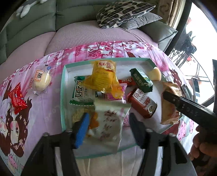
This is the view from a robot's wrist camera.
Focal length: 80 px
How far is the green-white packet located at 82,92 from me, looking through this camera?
171 millimetres

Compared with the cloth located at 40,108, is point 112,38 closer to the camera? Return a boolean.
false

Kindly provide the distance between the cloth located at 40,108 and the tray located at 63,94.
85 millimetres

